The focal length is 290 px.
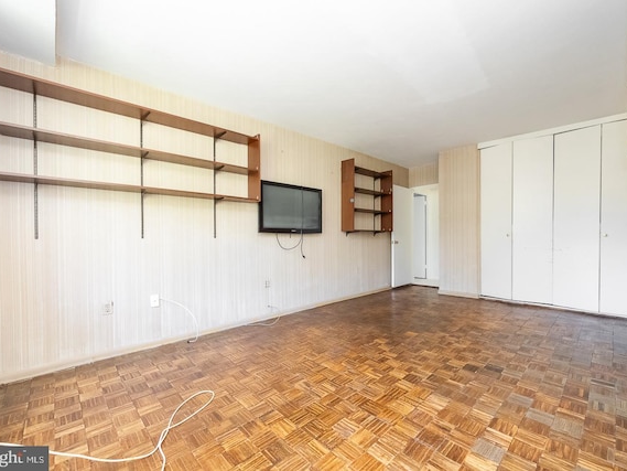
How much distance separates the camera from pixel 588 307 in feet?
11.7

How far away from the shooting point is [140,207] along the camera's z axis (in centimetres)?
269

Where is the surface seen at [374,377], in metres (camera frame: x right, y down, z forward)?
(0.44, 1.01, 2.03)

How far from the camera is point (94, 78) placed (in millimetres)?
2464

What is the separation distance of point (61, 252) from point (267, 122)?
8.02 feet

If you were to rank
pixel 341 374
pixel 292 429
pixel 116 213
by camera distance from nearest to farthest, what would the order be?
pixel 292 429 → pixel 341 374 → pixel 116 213

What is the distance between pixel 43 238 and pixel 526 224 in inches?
215

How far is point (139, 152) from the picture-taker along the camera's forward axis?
260 centimetres

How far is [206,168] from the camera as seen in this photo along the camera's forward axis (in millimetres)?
3107

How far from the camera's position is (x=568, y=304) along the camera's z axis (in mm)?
3723

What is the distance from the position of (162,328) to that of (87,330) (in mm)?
566

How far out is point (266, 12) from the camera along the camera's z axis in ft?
6.09

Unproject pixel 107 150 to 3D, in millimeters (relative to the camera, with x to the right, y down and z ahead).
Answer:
(-1718, -711, 2490)

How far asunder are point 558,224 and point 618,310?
1216 mm

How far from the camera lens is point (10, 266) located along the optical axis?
2140 millimetres

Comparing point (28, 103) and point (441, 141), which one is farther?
point (441, 141)

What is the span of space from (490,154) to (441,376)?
3787 mm

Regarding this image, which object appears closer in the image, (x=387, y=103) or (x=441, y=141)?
(x=387, y=103)

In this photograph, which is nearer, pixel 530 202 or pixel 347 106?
pixel 347 106

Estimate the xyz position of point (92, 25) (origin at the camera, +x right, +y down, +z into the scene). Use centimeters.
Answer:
(-148, -141, 200)

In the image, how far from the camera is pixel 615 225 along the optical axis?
3374mm

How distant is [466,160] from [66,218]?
514 cm

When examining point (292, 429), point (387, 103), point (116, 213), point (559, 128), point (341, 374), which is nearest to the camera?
point (292, 429)
